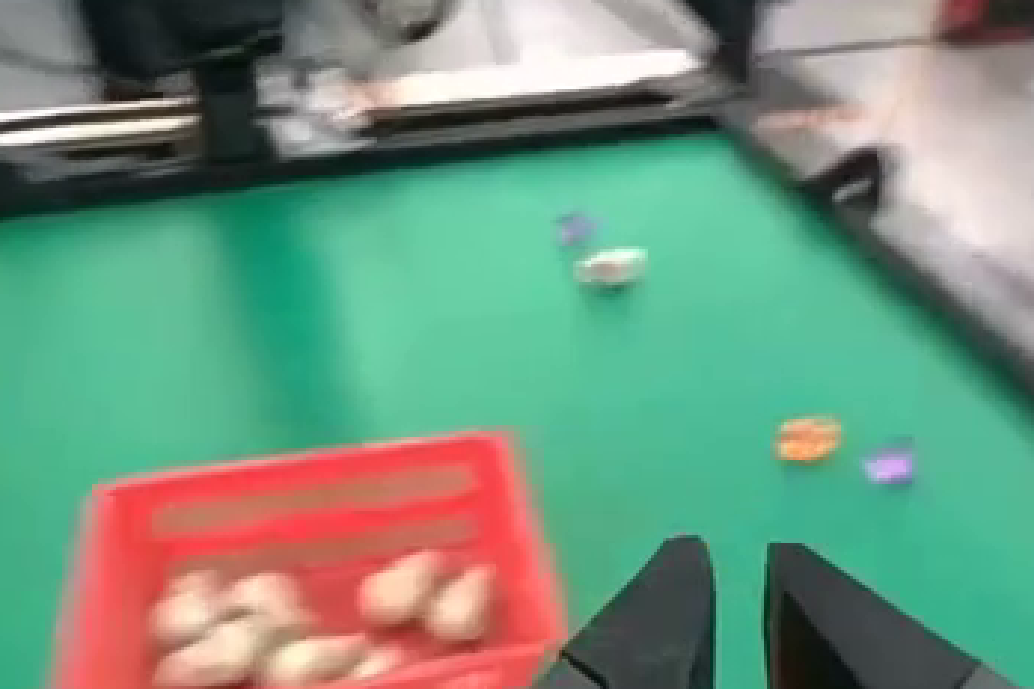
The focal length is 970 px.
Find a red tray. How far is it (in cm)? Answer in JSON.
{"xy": [319, 515], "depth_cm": 38.3}
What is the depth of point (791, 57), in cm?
346.5
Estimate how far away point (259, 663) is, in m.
0.355
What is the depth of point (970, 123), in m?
3.080
